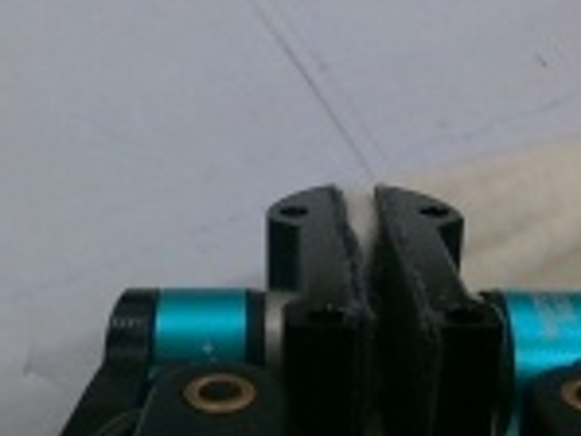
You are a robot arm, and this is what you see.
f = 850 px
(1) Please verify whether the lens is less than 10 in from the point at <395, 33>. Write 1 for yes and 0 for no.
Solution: 1
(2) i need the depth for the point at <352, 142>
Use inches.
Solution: Its depth is about 7.1 in.
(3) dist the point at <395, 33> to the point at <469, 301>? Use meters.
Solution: My estimate is 0.134 m.
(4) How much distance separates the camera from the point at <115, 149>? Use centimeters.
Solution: 16.7 cm, roughly.
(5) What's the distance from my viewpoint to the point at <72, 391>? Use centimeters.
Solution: Looks like 13.7 cm.
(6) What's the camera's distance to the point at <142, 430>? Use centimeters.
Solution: Its depth is about 6.5 cm.
